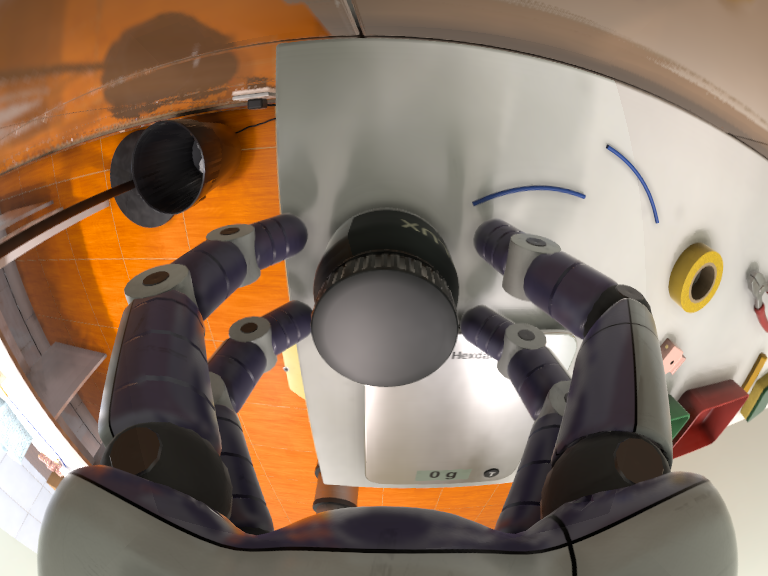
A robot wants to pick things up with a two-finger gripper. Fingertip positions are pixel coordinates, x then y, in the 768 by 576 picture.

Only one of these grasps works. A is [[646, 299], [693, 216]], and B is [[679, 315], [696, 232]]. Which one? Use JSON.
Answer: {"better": "B", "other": "misses"}

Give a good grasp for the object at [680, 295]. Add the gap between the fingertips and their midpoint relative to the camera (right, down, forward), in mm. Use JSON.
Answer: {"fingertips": [[670, 312], [713, 236]], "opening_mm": 84, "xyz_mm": [280, -12, 210]}

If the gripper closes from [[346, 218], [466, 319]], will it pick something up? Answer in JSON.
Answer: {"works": true}

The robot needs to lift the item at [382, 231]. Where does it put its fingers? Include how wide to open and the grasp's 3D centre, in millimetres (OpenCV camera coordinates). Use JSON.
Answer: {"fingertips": [[304, 290], [470, 297]], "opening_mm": 90, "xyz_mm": [2, 3, 177]}

